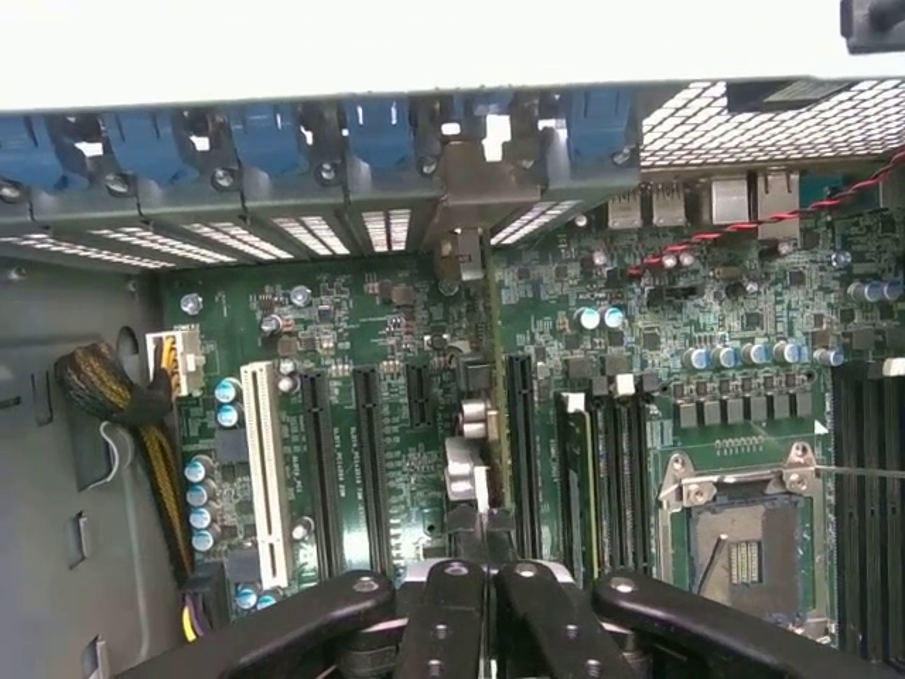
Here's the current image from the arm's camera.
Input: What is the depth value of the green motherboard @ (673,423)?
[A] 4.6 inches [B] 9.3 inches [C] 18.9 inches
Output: [B] 9.3 inches
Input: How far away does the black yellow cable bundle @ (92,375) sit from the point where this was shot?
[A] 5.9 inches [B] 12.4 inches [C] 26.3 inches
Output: [A] 5.9 inches
